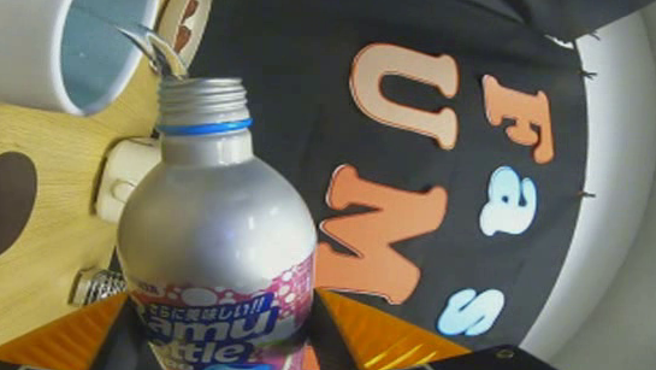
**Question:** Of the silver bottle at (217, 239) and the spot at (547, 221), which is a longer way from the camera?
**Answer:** The spot at (547, 221).

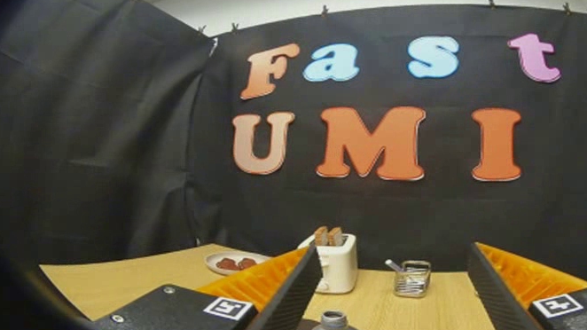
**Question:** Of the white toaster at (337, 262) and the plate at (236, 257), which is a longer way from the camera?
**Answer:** The plate.

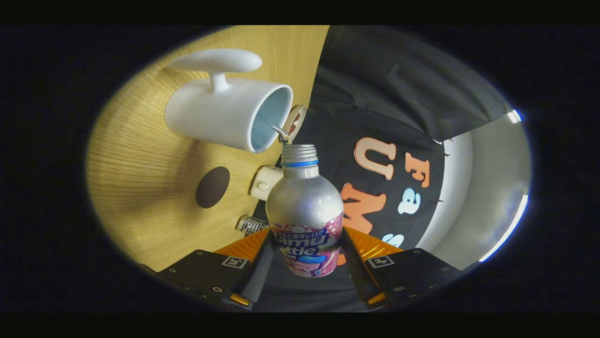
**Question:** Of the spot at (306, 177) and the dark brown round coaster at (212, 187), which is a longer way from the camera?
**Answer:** The dark brown round coaster at (212, 187).

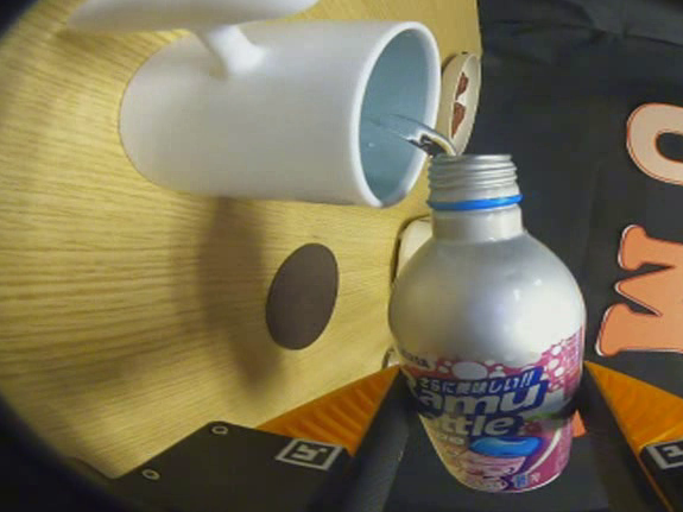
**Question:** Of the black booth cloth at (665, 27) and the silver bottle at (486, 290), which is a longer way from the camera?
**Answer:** The black booth cloth.

